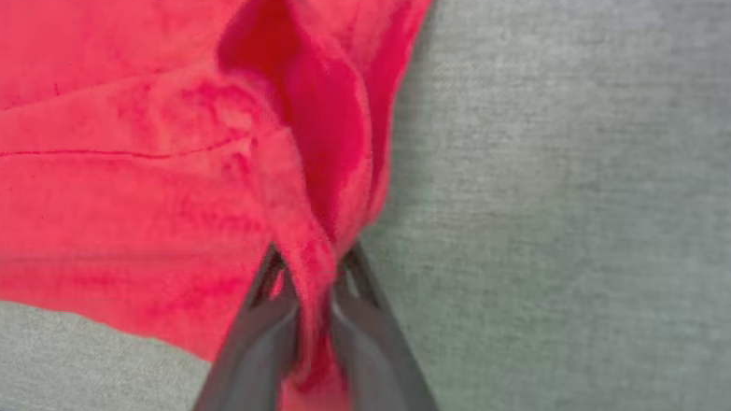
Query: Give me the depth of the point at (513, 279). Answer in a sentence.
Result: It's about 0.112 m away.
Query: is the point at (667, 75) further away than 0.25 m from cam
Yes or no?
Result: No
Query: The point at (522, 111) is how far from the point at (722, 63)? Tell me briefly.
Result: Around 0.041 m, point to point.
Query: Need depth of the point at (522, 111) from the camera. Tell me briefly.
Result: 0.111 m, roughly.
Query: what's the real distance the point at (716, 299) to the point at (541, 59)
Answer in a sentence.
Result: It comes to 0.064 m.
Query: Depth of the point at (722, 63) from the viewer? Answer in a sentence.
Result: I'd say 0.104 m.
